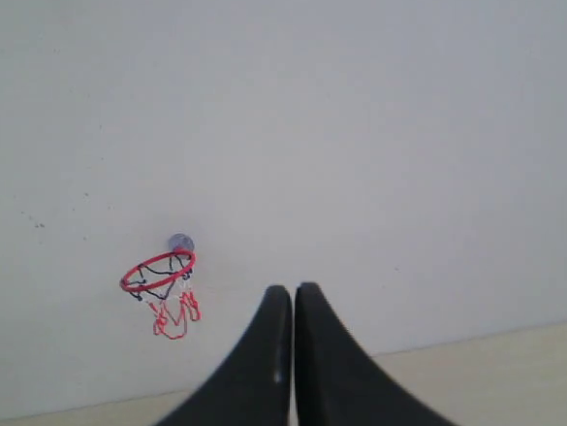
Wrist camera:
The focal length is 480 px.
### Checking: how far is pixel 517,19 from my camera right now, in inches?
22.5

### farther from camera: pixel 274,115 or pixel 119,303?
pixel 119,303

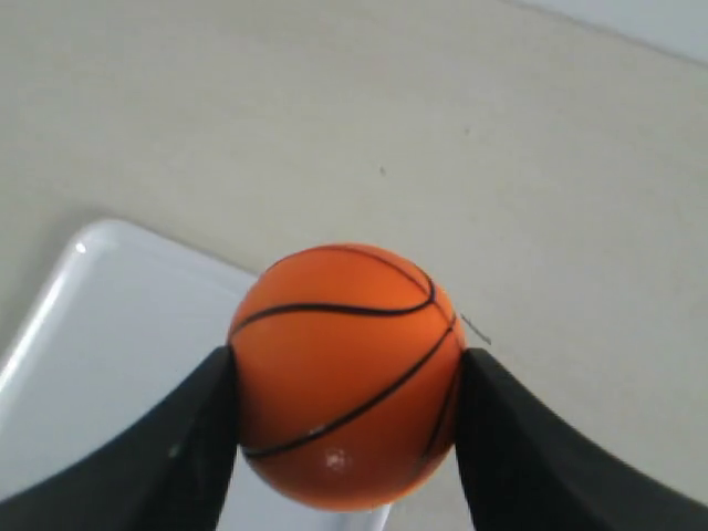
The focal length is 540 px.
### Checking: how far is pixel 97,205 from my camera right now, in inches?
15.6

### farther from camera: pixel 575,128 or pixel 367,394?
pixel 575,128

